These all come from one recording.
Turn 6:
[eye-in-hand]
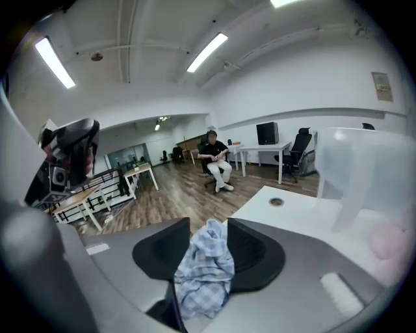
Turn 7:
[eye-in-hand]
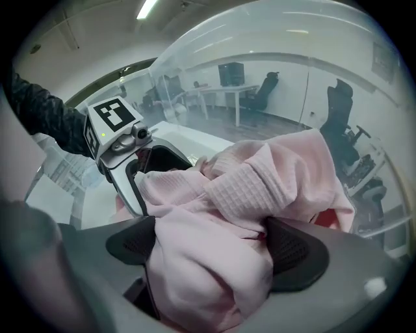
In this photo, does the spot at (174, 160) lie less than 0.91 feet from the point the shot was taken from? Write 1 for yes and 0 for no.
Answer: 1
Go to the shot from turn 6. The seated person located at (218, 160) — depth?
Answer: 6.9 feet
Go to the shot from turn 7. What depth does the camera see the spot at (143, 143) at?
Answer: 0.5 feet
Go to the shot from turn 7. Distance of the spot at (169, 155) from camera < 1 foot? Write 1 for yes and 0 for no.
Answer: 1
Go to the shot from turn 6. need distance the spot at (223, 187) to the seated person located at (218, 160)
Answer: 2.0 feet
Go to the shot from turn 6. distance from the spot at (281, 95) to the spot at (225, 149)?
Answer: 6.5 feet
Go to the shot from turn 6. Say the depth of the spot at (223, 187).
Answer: 6.7 feet
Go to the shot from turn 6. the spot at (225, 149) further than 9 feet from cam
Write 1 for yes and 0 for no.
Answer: 0
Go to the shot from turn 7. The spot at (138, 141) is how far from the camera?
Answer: 0.4 feet
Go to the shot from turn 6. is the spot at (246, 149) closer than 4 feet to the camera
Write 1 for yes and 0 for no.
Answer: 0
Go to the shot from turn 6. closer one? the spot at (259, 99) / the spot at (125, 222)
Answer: the spot at (125, 222)
